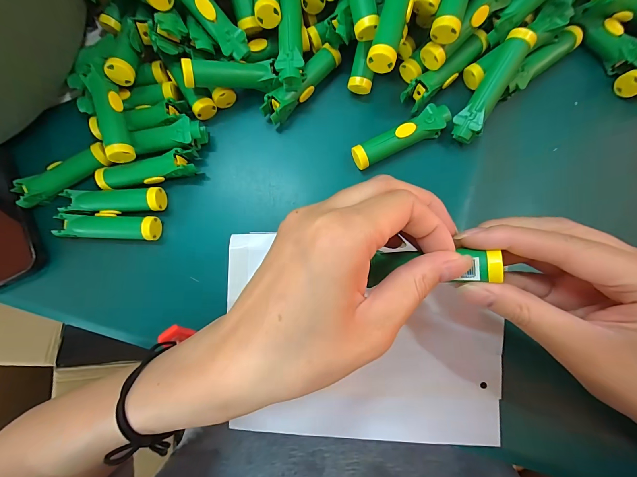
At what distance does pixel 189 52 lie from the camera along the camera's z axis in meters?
0.234

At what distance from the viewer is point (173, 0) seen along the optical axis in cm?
21.6

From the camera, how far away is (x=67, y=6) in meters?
0.224

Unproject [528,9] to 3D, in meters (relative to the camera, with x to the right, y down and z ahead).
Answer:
(0.162, -0.176, 0.225)

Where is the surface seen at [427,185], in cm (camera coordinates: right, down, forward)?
(9.7, -4.7, 25.8)

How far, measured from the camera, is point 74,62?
0.246 m

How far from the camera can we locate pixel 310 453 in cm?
28.2

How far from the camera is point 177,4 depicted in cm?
22.0

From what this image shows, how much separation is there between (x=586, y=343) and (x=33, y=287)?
38.2 cm

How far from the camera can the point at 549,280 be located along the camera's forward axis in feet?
0.552

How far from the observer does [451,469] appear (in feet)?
0.932

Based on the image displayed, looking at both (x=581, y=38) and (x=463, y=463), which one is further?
(x=463, y=463)

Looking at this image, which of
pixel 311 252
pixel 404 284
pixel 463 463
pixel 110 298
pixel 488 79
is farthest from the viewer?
pixel 463 463

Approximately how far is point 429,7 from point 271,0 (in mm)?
114

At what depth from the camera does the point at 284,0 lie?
227mm

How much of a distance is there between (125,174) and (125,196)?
18mm

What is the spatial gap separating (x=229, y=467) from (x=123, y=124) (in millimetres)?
330

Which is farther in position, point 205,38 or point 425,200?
point 205,38

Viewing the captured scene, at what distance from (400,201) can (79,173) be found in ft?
0.893

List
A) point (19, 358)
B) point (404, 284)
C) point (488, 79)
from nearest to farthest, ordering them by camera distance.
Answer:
point (404, 284)
point (488, 79)
point (19, 358)

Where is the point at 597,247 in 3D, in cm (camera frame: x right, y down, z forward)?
(12.5, 0.4, 13.1)

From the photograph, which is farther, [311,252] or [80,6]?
[80,6]

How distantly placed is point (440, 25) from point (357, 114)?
0.283 feet
